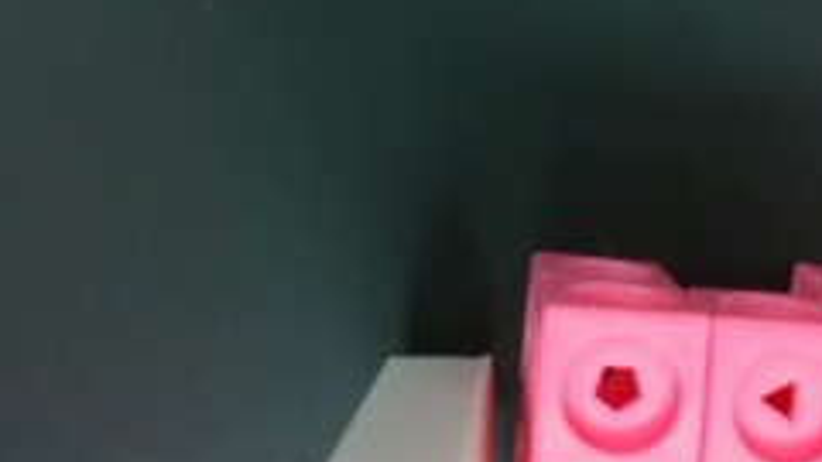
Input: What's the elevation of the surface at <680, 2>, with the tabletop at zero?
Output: approximately 0.0 cm
